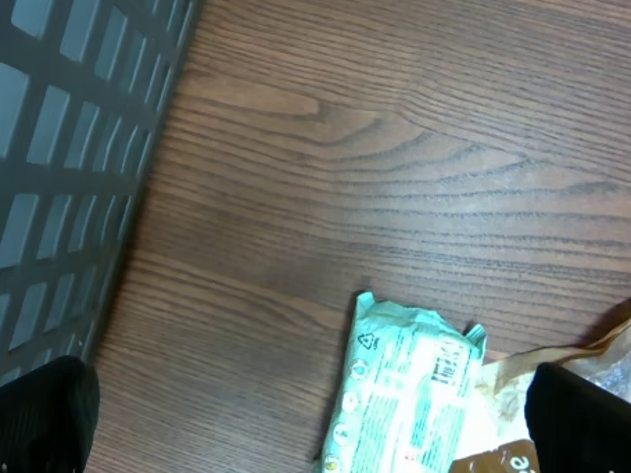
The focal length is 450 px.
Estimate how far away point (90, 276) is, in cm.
24.9
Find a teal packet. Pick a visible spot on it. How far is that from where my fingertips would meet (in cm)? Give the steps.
Where the fingertips would meet: pixel (300, 383), depth ≈ 9.5 cm
Teal packet: pixel (412, 362), depth ≈ 25.7 cm
Ahead = object depth - fingertip depth = 25.7 - 9.5 = 16.2 cm
Right of the fingertips ≈ 6.2 cm
Down from the fingertips ≈ 4.5 cm
Distance = √(ahead² + right² + down²) = √(16.2² + 6.2² + 4.5²) = 17.9 cm
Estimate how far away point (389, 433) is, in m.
0.259
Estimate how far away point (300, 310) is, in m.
0.285
